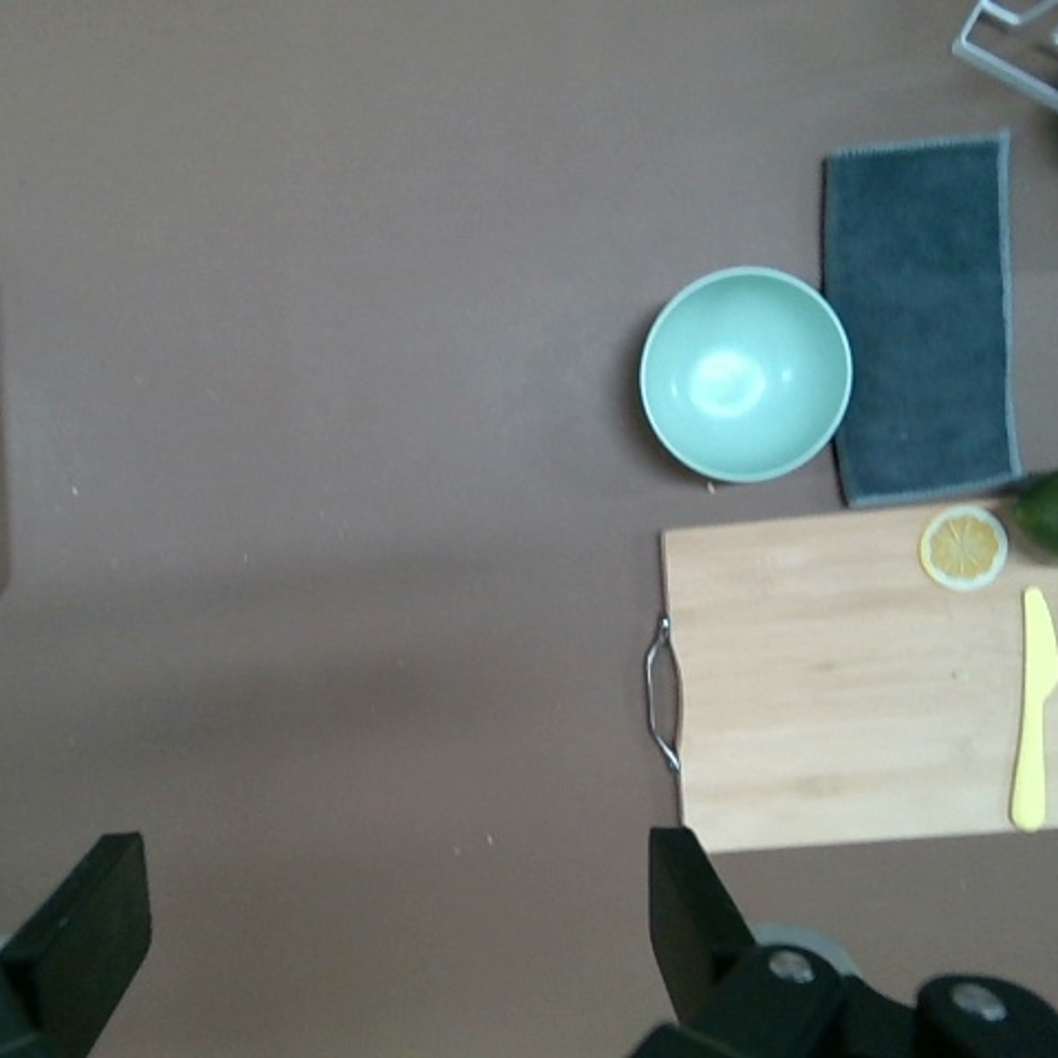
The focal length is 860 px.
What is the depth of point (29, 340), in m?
0.61
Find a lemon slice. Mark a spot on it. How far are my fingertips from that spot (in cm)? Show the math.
Where the fingertips would meet: pixel (400, 843), depth ≈ 16.4 cm
Lemon slice: pixel (964, 549), depth ≈ 58.3 cm
Ahead = object depth - fingertip depth = 58.3 - 16.4 = 41.9 cm
Right of the fingertips ≈ 36.0 cm
Down from the fingertips ≈ -4.8 cm
Straight-line distance = √(ahead² + right² + down²) = √(41.9² + 36.0² + (-4.8)²) = 55.4 cm
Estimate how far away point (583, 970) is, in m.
0.64
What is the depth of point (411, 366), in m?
0.60
